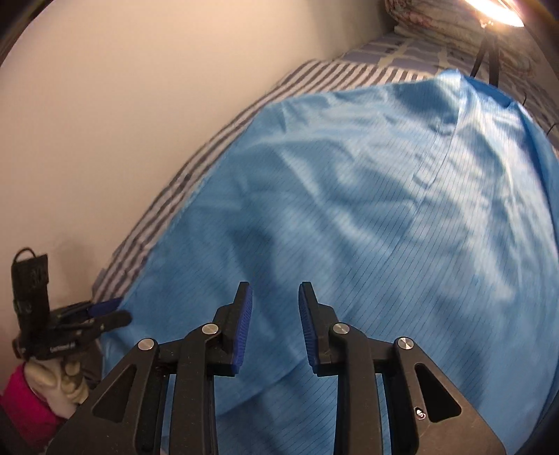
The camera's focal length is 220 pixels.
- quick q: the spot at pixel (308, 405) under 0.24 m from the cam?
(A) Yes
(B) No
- A
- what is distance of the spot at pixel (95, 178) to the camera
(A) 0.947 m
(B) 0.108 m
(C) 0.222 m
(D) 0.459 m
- C
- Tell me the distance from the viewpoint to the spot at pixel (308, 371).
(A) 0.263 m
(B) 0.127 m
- B
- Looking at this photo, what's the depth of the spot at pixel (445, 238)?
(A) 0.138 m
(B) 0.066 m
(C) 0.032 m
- A
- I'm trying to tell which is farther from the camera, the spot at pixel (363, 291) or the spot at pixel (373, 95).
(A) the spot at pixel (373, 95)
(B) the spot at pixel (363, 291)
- A
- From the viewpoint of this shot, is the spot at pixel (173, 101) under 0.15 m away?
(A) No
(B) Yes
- A
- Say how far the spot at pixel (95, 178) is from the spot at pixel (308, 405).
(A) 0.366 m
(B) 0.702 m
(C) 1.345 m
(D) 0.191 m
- A
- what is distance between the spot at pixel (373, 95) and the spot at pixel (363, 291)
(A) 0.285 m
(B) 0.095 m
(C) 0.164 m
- A
